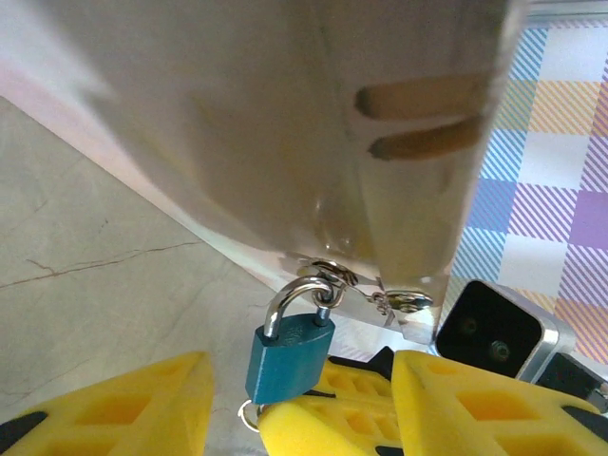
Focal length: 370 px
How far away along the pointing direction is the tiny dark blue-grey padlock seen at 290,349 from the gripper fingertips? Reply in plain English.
Looking down the gripper's axis, the fingertips are behind the tiny dark blue-grey padlock seen at 290,349 by 0.012 m.
